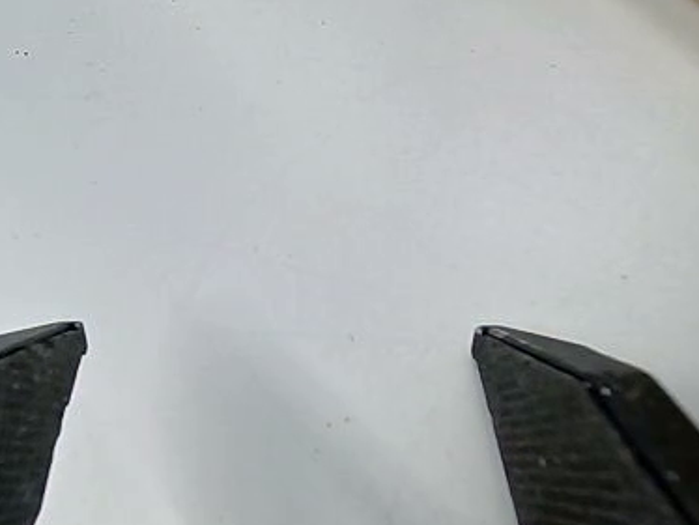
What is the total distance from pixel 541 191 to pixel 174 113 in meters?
0.085

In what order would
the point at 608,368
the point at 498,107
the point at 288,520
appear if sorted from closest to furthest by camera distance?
the point at 608,368, the point at 288,520, the point at 498,107

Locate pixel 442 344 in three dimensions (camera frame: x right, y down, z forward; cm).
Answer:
(1.7, 1.5, 10.5)

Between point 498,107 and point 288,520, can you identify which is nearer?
point 288,520

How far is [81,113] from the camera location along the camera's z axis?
0.143 metres

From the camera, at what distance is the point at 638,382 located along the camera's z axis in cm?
6.9

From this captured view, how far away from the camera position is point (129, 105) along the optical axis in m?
0.142

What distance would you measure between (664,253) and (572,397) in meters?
0.048

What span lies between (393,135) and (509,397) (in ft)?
0.206

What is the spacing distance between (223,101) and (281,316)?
0.189 ft

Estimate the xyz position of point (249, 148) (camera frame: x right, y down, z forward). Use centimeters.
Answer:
(-2.3, -2.6, 13.0)

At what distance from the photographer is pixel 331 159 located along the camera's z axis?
0.412ft

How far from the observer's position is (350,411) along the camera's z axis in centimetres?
10.2

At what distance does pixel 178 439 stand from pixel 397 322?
0.048 metres

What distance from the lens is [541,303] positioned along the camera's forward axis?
10.5 centimetres

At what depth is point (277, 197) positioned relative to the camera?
0.124 m

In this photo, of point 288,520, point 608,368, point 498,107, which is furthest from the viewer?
point 498,107

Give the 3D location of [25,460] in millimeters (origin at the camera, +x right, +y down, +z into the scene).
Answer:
(-45, 28, 73)

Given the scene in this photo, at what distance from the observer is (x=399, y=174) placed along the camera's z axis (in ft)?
0.398

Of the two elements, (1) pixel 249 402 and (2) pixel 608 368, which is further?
(1) pixel 249 402

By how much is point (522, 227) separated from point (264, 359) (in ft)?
0.181

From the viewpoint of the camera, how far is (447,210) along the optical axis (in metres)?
0.116
